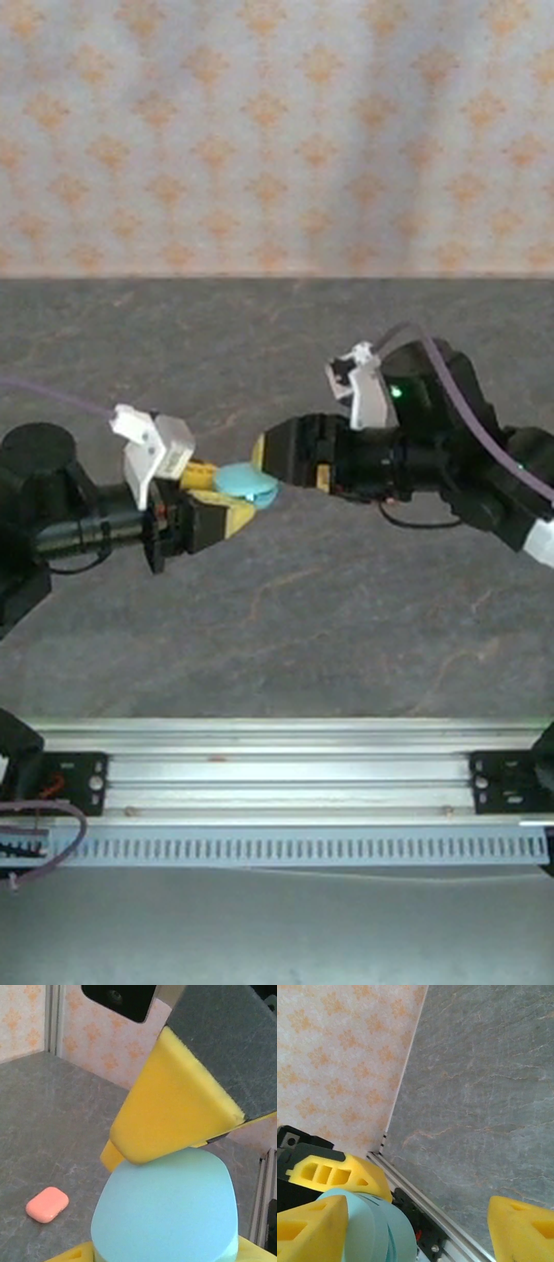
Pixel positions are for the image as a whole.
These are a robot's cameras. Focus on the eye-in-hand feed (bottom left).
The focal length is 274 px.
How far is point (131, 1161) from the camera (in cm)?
9.5
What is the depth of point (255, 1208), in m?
0.554
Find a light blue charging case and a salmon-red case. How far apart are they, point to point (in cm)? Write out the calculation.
Light blue charging case: pixel (168, 1221), depth: about 7.1 cm
Salmon-red case: pixel (46, 1204), depth: about 40.8 cm
Gap across the image: about 17.1 cm
Depth gap = 40.8 - 7.1 = 33.7 cm
Total distance = sqrt(gap across the image^2 + depth gap^2) = sqrt(17.1^2 + 33.7^2) = 37.8 cm
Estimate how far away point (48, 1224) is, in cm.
40.3
